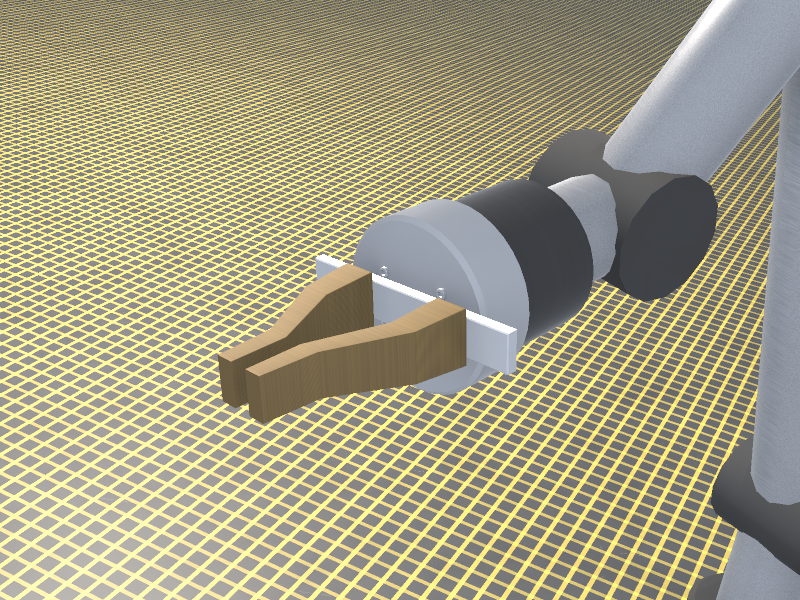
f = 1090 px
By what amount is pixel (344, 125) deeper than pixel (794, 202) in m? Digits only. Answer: 1.196
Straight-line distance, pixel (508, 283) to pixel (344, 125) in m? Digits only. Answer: 1.348
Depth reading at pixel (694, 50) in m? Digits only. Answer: 0.520
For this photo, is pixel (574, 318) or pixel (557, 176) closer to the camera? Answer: pixel (557, 176)
